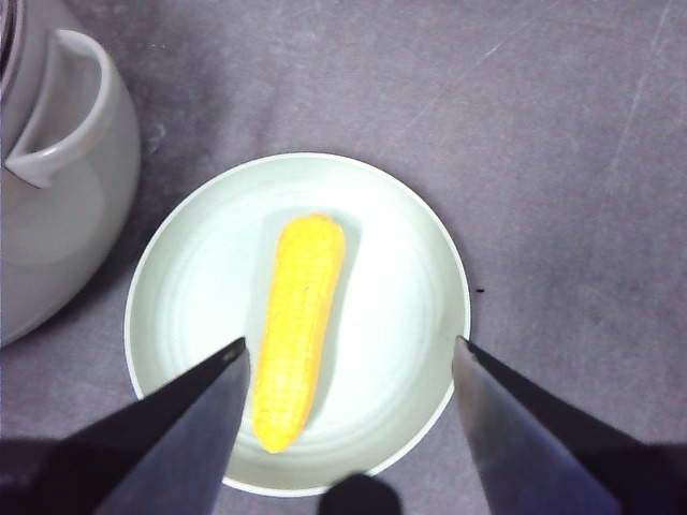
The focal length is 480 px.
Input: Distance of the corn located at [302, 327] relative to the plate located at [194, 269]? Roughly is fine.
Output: The distance separating the plate located at [194, 269] and the corn located at [302, 327] is roughly 0.09 meters.
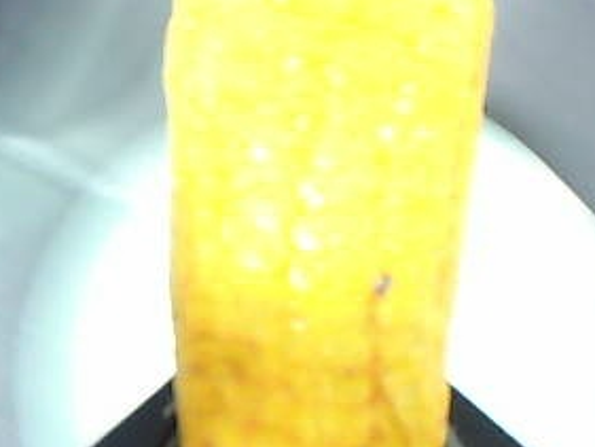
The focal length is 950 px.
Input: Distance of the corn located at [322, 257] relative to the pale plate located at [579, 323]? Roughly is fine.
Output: The distance separating the pale plate located at [579, 323] and the corn located at [322, 257] is roughly 0.27 meters.
